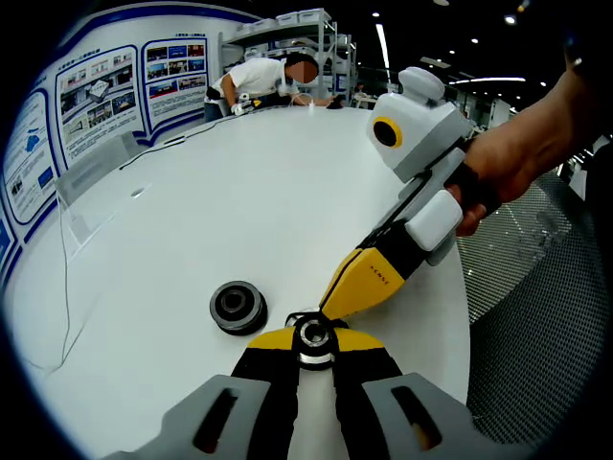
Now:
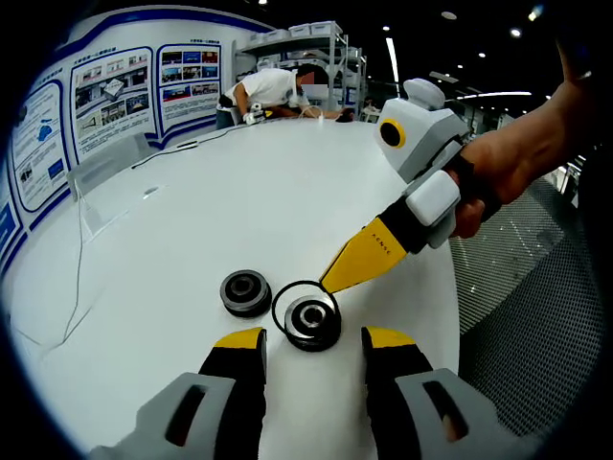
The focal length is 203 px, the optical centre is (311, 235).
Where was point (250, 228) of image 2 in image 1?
[240, 231]
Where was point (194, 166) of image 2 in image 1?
[182, 163]
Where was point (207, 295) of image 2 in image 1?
[199, 310]
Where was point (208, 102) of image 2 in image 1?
[195, 95]
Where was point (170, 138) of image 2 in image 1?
[158, 134]
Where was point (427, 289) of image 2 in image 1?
[432, 292]
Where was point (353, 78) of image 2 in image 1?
[343, 64]
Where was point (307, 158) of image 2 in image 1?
[299, 149]
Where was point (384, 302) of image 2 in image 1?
[387, 309]
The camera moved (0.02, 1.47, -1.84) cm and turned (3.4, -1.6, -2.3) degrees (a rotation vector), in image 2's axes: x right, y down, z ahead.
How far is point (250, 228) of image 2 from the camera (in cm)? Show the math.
Match in image 1: (240, 231)
Lens distortion: small
With the camera's turn undone = (240, 231) rotated by (-3.4, 1.6, 2.3) degrees = (246, 240)
Shift in y = 240 - 228 = 12 px
Pixels from centre = 240 - 235 = 5 px
Depth = (focal length * move down - pixels from centre * move ahead) / shift = (203 * 1.47 - 5 * (-1.84)) / 12 = (298.41 - (-9.2)) / 12 = 307.61 / 12 = 25.6 cm
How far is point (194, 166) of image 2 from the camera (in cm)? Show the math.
Match in image 1: (182, 163)
Lens distortion: too large to triangulate
Depth ≈ 48.0 cm
